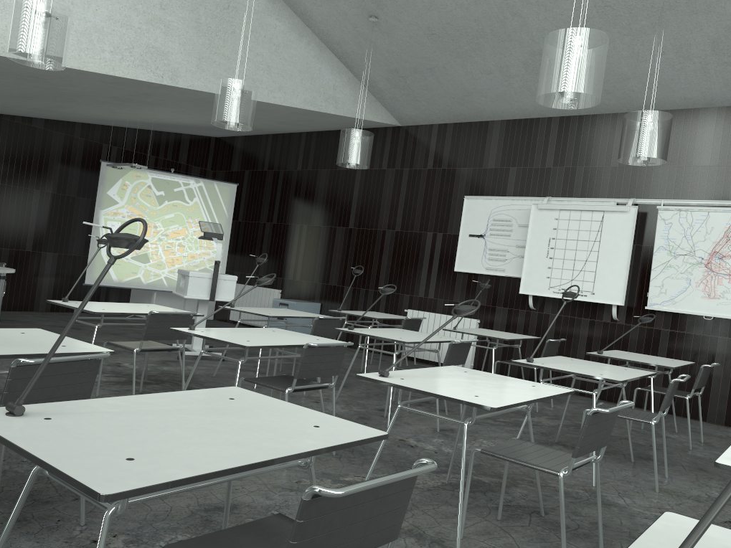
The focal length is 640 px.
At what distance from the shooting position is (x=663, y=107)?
22.8 feet

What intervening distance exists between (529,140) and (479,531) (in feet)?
19.3

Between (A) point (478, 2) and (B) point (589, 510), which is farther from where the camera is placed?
(A) point (478, 2)

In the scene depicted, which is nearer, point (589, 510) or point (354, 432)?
point (354, 432)

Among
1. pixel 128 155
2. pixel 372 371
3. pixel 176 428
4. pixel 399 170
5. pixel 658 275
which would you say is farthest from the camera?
pixel 128 155

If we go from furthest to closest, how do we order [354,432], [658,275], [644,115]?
[658,275]
[644,115]
[354,432]

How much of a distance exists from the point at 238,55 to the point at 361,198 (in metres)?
3.19

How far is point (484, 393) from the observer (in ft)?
9.07

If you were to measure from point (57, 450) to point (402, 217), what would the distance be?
769 cm

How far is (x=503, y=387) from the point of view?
2.99 m

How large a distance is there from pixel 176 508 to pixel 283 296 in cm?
740

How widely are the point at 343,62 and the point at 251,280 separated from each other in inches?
164

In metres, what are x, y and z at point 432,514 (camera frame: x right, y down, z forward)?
(0.33, 1.16, 3.08)

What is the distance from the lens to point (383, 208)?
29.9ft

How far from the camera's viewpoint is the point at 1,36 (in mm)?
4875

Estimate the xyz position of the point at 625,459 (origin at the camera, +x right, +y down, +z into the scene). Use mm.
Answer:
(1866, 1332, 4570)

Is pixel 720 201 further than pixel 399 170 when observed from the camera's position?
No

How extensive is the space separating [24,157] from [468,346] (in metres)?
7.17

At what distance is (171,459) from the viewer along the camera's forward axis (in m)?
1.42

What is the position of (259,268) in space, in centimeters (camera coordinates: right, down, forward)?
(-176, -9, 1053)

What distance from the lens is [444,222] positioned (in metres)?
8.48

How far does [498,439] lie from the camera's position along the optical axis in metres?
4.74

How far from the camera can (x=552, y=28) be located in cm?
627
